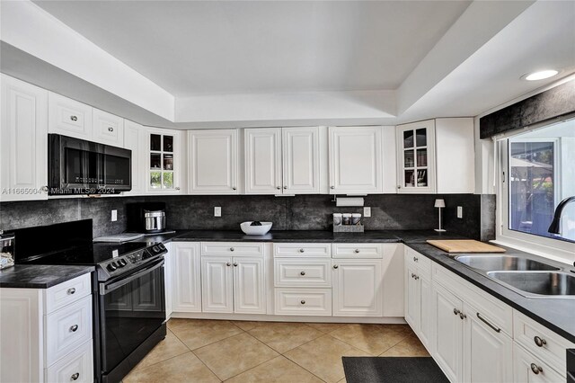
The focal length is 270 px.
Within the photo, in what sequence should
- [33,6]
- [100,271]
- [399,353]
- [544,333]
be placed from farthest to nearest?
[399,353]
[100,271]
[33,6]
[544,333]

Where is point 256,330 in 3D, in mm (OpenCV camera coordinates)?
(-303, 1358, 2596)

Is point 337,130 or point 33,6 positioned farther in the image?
point 337,130

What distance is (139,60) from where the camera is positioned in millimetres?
2016

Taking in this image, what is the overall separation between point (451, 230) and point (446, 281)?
133 cm

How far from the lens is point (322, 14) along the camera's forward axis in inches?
59.7

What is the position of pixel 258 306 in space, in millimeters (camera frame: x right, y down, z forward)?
(-298, 1170, 2711)

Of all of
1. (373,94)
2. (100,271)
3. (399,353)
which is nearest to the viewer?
(100,271)

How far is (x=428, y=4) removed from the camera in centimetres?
143

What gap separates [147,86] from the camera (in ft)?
7.78

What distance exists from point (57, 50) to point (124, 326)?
1.85 m

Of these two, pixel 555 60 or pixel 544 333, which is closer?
pixel 544 333

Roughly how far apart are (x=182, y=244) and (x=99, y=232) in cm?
81

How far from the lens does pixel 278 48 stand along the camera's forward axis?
187cm

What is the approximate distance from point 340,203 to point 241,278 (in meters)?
1.39

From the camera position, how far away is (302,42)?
1792 millimetres

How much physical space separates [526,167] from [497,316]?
147cm

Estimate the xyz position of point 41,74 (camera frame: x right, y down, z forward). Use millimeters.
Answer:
(-1475, -704, 1593)

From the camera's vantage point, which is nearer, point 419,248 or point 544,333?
point 544,333

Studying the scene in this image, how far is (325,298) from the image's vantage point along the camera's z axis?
2658 mm

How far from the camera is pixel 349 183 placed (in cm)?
291

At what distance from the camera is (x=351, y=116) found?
2656 millimetres

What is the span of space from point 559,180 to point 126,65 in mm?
3289
